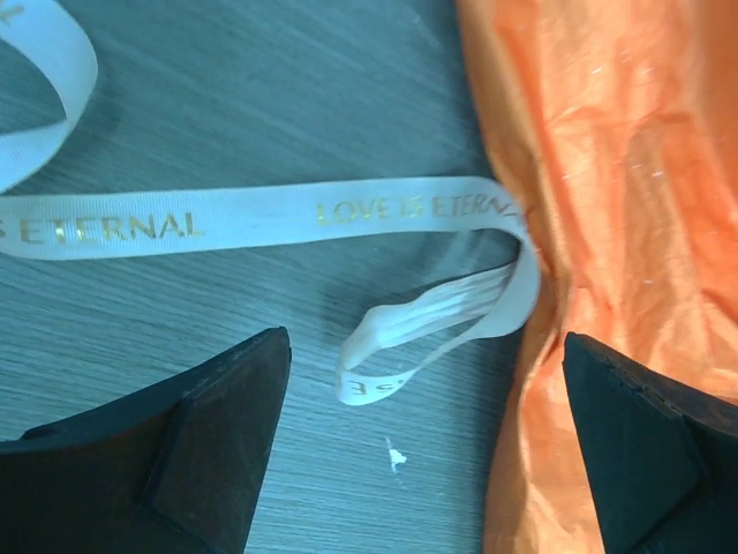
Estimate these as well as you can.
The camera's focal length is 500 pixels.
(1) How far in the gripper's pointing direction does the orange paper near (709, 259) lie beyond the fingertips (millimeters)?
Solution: 76 mm
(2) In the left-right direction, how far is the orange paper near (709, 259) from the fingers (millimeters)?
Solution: right by 135 mm
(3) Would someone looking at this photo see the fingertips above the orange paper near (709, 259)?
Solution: no
